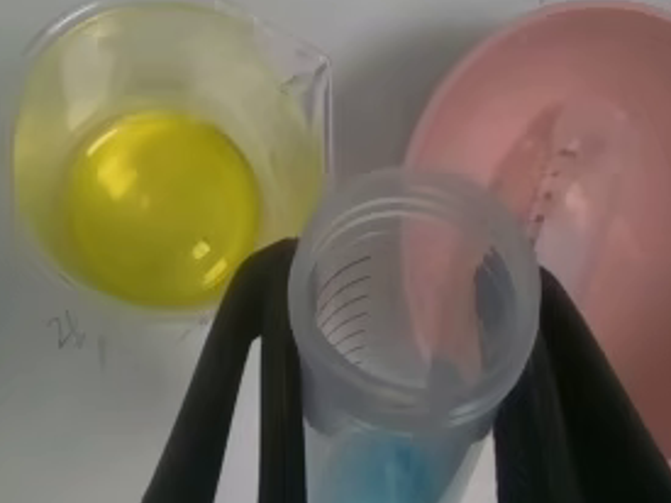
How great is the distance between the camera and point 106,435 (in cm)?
27.6

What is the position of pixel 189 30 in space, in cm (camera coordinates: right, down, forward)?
(-5.4, -8.1, 29.7)

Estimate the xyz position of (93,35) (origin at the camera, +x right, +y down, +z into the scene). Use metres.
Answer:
(-0.087, -0.077, 0.289)

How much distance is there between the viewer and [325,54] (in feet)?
1.01

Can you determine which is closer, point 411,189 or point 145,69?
point 411,189

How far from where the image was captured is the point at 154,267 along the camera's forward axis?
28.1 centimetres

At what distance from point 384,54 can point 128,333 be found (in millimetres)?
144

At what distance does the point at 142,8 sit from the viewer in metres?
0.29

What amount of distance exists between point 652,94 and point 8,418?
25.1 cm

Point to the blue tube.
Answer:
(391, 423)

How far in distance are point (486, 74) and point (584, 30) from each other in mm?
35

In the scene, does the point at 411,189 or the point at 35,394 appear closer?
the point at 411,189

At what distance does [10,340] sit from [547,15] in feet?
0.68

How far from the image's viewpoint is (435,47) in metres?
0.32

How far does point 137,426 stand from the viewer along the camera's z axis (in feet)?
0.91

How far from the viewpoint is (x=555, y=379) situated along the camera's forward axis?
96 millimetres

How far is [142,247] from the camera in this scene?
28.1cm

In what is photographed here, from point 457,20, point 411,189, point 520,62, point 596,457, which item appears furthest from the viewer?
point 457,20
